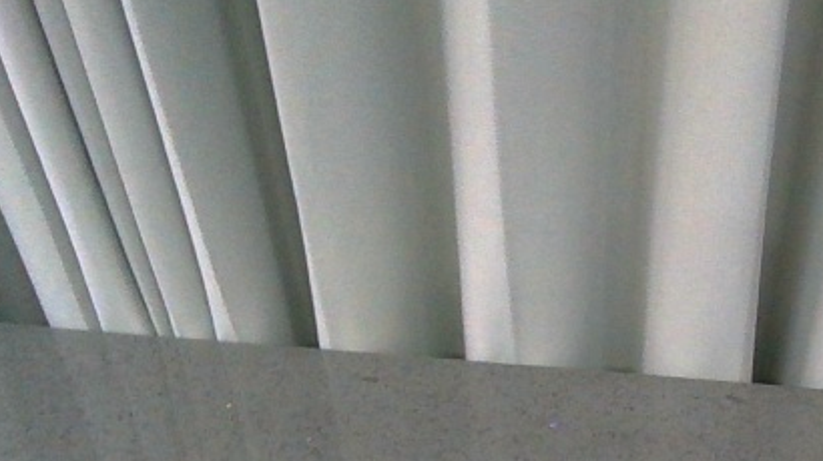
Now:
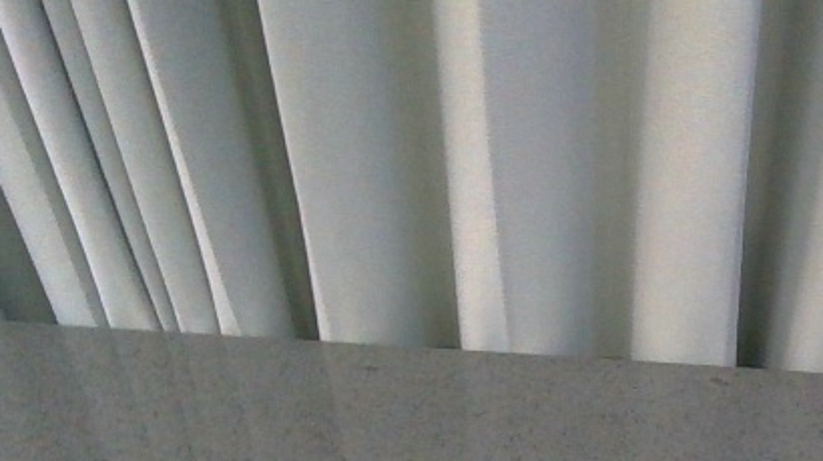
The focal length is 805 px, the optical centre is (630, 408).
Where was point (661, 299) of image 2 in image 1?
[675, 311]
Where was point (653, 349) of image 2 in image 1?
[666, 363]
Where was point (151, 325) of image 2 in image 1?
[145, 329]
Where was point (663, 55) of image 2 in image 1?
[682, 56]
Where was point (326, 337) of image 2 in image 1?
[325, 345]
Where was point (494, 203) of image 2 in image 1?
[502, 209]
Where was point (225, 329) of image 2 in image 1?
[221, 335]
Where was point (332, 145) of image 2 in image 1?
[333, 146]
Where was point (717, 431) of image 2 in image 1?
[732, 453]
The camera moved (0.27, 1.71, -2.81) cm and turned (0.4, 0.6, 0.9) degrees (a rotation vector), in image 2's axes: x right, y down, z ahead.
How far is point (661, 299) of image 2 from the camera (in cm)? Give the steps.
Match in image 1: (675, 311)
Lens distortion: small
Without the rotation = (675, 311) rotated by (-0.4, -0.6, -0.9) degrees = (665, 316)
Parallax in y = 316 - 299 = 17 px
Pixels from centre = 316 - 408 = -92 px
Depth = (focal length * move down - pixels from centre * move ahead) / parallax = (805 * 1.71 - (-92) * (-2.81)) / 17 = (1376.55 - 258.52) / 17 = 1118.03 / 17 = 65.8 cm
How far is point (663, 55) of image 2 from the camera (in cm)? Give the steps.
Match in image 1: (682, 56)
Lens distortion: small
Without the rotation = (682, 56) rotated by (-0.4, -0.6, -0.9) degrees = (668, 62)
Parallax in y = 62 - 55 = 7 px, too small to triangulate
Depth ≈ 55.1 cm
